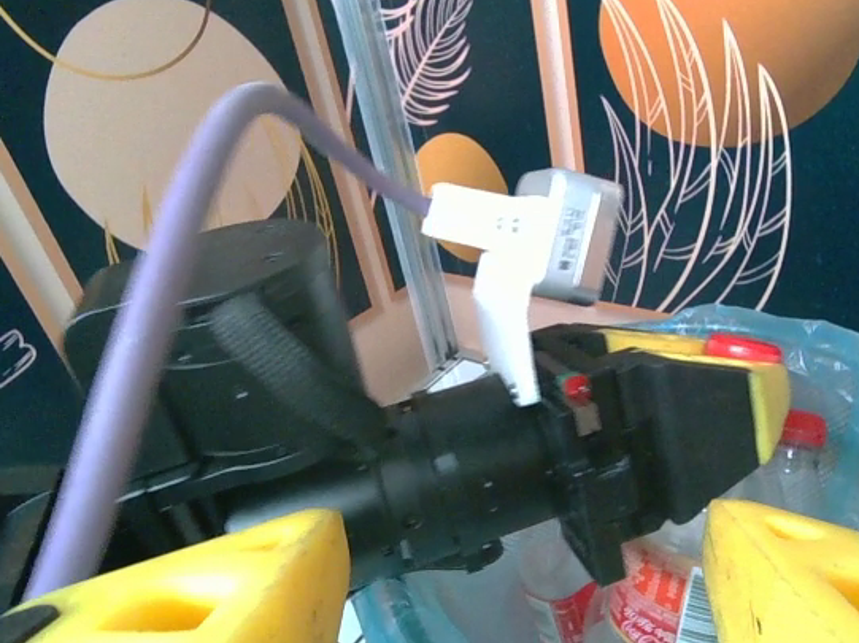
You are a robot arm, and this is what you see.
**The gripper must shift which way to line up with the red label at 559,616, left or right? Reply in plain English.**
Right, no doubt.

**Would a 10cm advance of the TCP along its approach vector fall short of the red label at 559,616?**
Yes

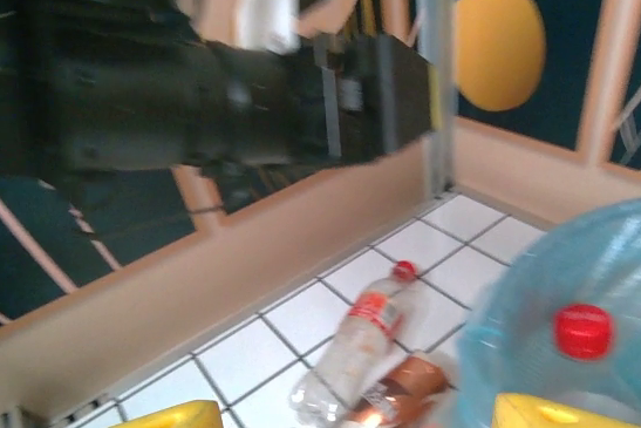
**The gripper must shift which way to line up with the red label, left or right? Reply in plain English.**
Right, no doubt.

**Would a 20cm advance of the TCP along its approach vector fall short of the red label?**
Yes

